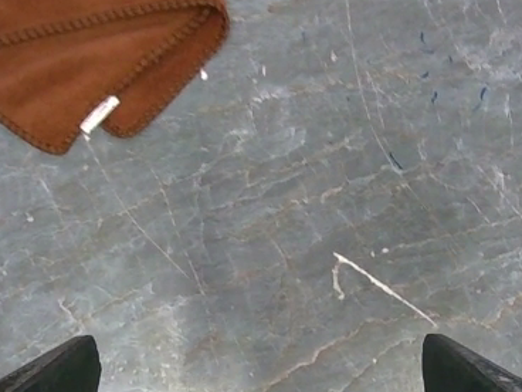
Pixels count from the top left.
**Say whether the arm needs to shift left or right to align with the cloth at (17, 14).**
left

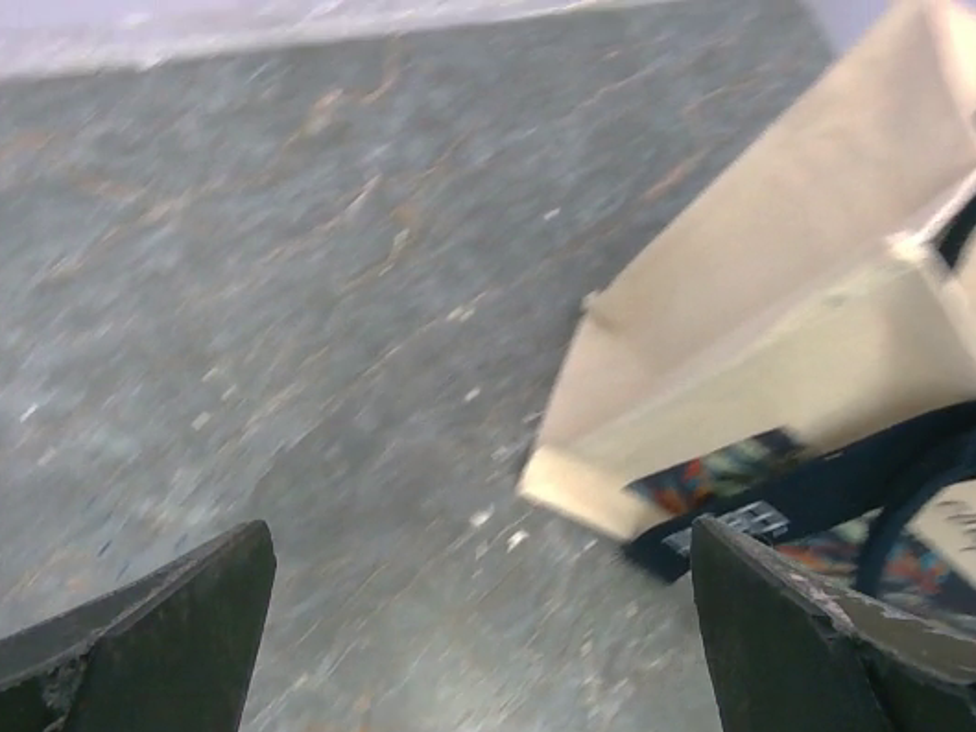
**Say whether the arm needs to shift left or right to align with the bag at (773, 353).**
right

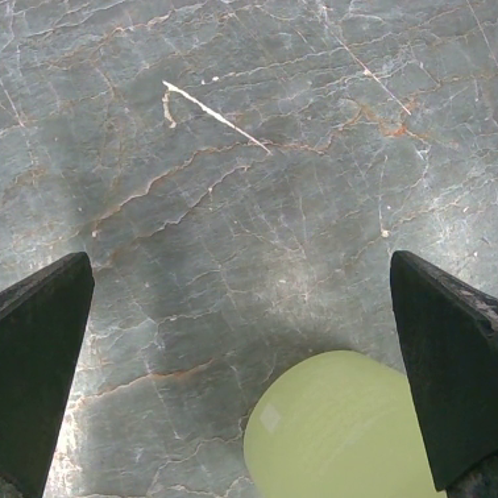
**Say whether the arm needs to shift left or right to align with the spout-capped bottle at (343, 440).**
right

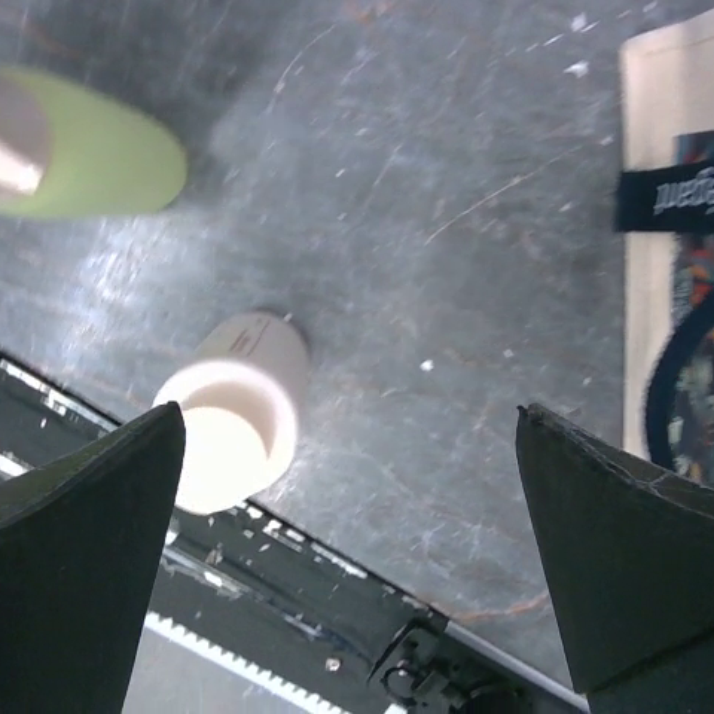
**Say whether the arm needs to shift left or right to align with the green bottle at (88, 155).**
left

